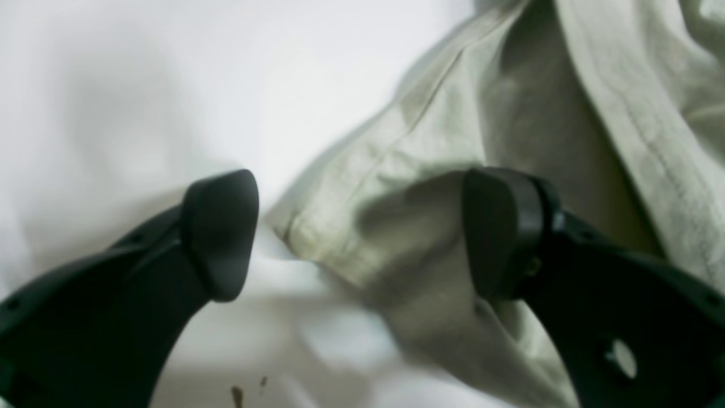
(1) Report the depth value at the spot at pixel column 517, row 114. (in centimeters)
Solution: About 11.0 centimeters.
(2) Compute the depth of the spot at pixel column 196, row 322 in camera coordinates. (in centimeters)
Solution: 12.4 centimeters from the camera.
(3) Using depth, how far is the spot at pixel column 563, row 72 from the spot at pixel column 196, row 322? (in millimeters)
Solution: My estimate is 166 millimeters.
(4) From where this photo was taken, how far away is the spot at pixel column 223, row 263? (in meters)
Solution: It's about 0.083 meters away.
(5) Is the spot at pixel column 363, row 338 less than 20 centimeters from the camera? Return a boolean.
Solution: True
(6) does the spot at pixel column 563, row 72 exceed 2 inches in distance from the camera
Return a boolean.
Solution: True
